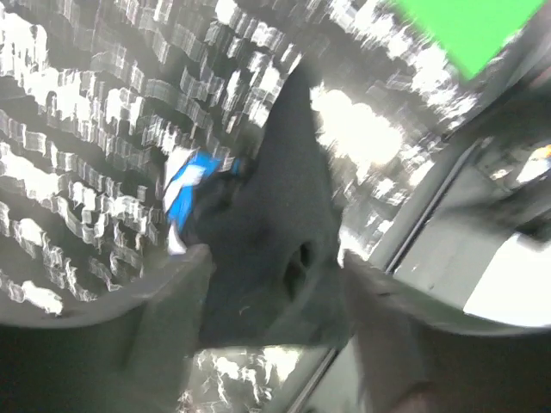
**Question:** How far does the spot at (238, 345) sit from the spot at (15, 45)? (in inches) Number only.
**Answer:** 17.7

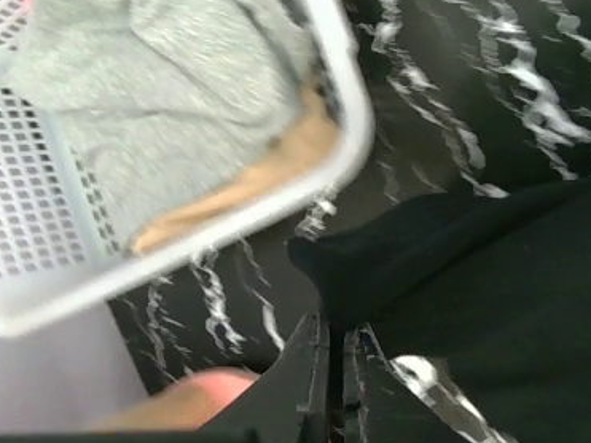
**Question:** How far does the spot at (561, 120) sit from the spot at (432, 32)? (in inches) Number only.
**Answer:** 4.0

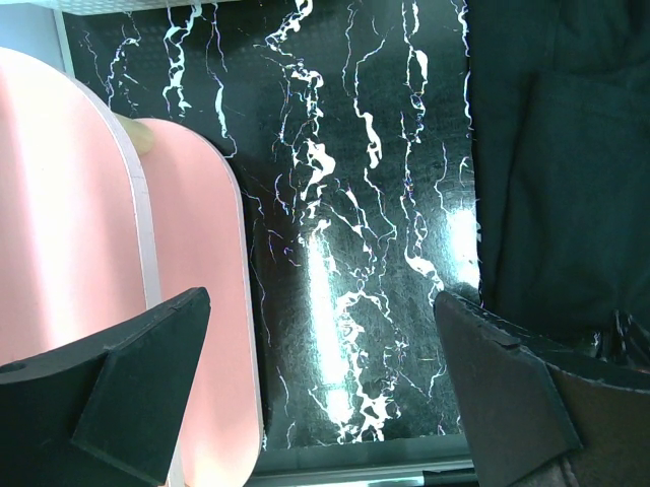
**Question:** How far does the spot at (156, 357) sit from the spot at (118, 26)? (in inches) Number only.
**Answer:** 16.4

